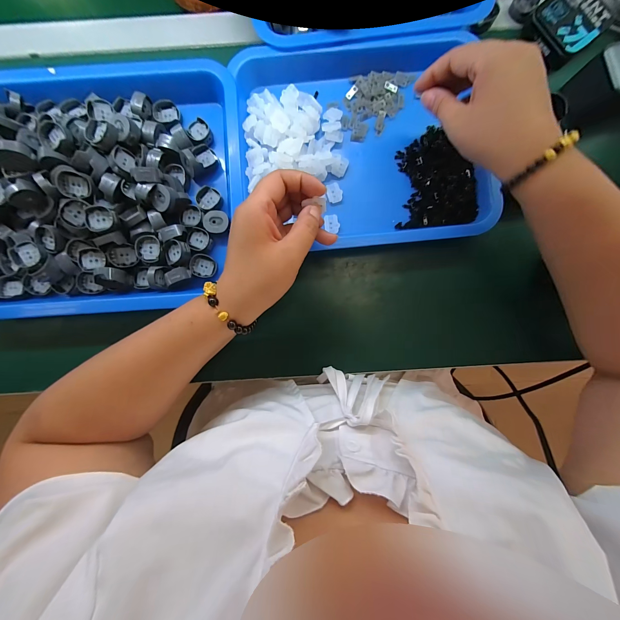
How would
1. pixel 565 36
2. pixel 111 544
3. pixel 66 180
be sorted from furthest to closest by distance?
pixel 565 36 → pixel 66 180 → pixel 111 544

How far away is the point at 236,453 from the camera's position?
0.221 metres

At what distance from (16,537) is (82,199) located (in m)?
0.282

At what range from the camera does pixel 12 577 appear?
168mm

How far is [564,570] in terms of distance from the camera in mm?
142

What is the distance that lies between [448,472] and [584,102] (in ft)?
1.639

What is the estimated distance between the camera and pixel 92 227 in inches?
10.67

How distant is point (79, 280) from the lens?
0.974 feet

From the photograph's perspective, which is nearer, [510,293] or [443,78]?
[443,78]

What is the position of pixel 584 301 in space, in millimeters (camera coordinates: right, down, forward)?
(244, -7, 237)

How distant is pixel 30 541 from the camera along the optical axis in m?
0.180

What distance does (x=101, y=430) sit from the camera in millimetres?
238

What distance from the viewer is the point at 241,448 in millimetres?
224

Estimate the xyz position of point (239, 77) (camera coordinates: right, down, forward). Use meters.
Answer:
(-0.079, -0.258, 0.297)

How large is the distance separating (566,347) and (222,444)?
0.361m

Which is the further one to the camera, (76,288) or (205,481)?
(76,288)

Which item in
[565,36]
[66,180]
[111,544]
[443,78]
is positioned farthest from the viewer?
[565,36]

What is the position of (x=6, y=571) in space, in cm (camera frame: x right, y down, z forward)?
(-19.4, 16.7, 17.1)

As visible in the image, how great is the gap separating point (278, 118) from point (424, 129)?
16.9 centimetres

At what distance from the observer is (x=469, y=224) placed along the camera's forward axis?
28.8 centimetres

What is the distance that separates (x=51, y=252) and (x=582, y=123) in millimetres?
682

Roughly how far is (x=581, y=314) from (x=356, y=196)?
24.7 centimetres
